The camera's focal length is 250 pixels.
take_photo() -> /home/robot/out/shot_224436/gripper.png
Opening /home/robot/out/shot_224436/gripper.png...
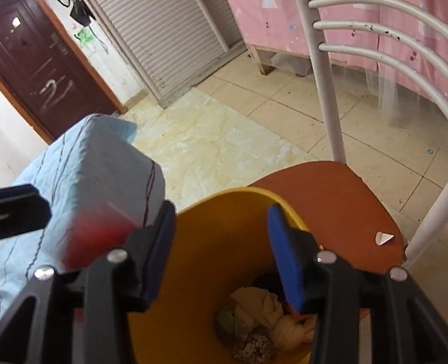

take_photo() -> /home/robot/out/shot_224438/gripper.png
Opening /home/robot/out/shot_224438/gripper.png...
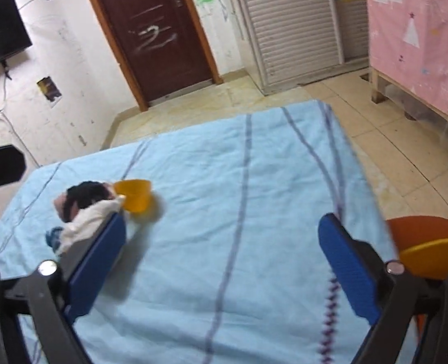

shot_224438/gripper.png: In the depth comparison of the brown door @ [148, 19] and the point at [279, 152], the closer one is the point at [279, 152].
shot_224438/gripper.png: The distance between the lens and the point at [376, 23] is 1038 mm.
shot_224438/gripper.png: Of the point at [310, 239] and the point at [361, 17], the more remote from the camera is the point at [361, 17].
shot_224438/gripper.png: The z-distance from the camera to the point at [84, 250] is 80 mm.
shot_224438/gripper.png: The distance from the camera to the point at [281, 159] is 249 mm.
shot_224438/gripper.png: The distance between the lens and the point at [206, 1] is 1847 mm.
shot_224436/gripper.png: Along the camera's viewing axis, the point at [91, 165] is 278 mm out.
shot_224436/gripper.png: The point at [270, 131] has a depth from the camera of 1288 mm.
